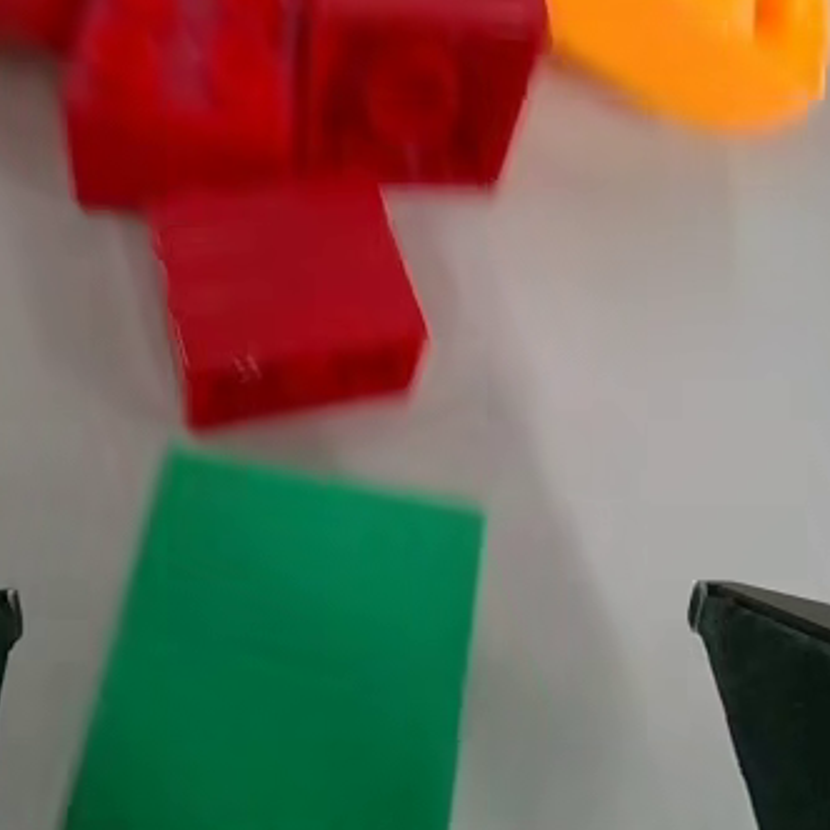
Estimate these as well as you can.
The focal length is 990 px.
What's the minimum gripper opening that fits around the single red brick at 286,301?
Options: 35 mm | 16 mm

35 mm

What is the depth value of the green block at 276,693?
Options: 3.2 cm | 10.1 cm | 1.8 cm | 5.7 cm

10.1 cm

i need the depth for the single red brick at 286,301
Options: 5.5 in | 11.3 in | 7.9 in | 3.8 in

5.5 in

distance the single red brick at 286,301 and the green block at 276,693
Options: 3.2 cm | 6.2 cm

6.2 cm

